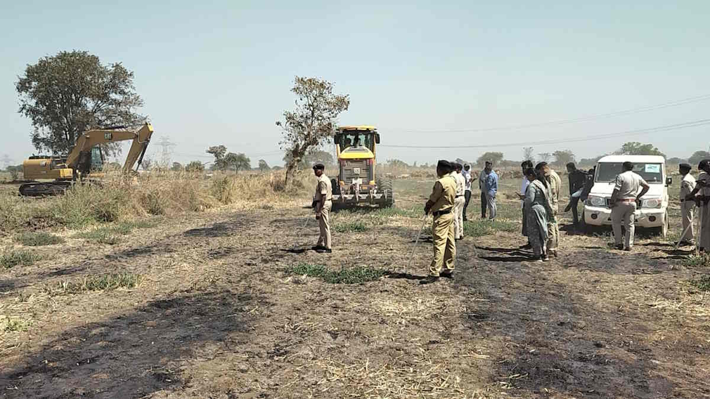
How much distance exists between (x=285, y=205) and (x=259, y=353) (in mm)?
16897

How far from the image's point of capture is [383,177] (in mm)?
18250

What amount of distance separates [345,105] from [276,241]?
53.1ft

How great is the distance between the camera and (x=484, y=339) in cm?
501

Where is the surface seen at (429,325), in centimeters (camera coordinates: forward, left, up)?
(547, -87, -148)

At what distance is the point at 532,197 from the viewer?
855 centimetres

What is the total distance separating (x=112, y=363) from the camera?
4469 mm

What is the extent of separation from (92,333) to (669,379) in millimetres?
5844

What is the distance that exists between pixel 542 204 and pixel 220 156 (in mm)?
46760

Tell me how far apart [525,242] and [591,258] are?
6.60 feet

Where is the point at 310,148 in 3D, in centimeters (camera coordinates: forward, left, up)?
(2678, 257, 296)

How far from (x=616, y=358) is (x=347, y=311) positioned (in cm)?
303

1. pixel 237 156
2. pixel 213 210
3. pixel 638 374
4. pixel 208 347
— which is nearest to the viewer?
pixel 638 374

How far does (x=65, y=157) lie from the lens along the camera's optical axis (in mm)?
23656

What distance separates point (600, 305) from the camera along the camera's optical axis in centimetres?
620

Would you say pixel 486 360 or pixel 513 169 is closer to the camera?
pixel 486 360

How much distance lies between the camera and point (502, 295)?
669cm

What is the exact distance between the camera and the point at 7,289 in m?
7.16

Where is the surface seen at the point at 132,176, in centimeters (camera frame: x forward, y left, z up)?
(1677, 803, 83)

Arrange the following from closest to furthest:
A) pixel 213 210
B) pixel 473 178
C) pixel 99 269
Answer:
1. pixel 99 269
2. pixel 473 178
3. pixel 213 210

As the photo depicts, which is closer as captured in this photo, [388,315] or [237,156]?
[388,315]

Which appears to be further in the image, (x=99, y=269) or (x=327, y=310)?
(x=99, y=269)

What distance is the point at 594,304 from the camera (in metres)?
6.23
